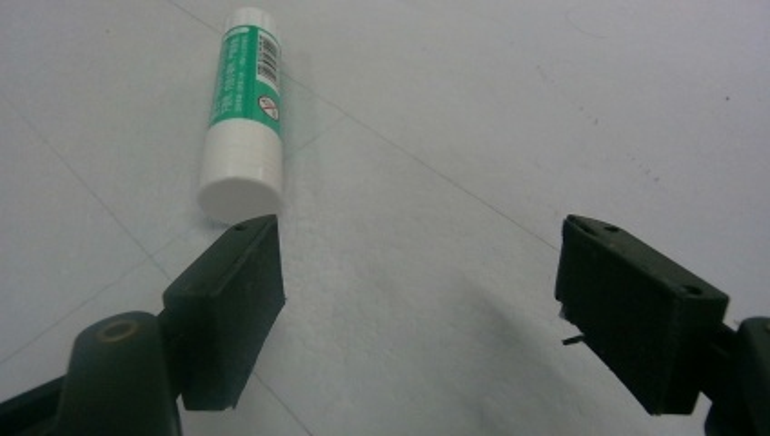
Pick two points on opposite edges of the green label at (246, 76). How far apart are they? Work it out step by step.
Physical size ≈ 2.1 cm
Edge pixels: (218, 73), (278, 81)
Size in pixels = sqrt((278 - 218)^2 + (81 - 73)^2) = 61 px
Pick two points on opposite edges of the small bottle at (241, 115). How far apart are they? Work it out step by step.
Physical size ≈ 2.2 cm
Edge pixels: (211, 115), (278, 115)
Size in pixels = 278 - 211 = 67 px
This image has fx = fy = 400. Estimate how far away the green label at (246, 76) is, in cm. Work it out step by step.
Distance from the camera = focal length * physical size / size in pixels = 400 * 2.1 / 61 = 13.8 cm
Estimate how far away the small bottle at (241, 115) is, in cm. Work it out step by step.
Distance from the camera = focal length * physical size / size in pixels = 400 * 2.2 / 67 = 13.1 cm
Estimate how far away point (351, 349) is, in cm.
11.4
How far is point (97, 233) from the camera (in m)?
0.133
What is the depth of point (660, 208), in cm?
14.8
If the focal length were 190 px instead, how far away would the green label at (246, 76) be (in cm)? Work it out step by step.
Distance from the camera = focal length * physical size / size in pixels = 190 * 2.1 / 61 = 6.5 cm
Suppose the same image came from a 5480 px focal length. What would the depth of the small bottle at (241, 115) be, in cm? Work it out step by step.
Distance from the camera = focal length * physical size / size in pixels = 5480 * 2.2 / 67 = 179.9 cm
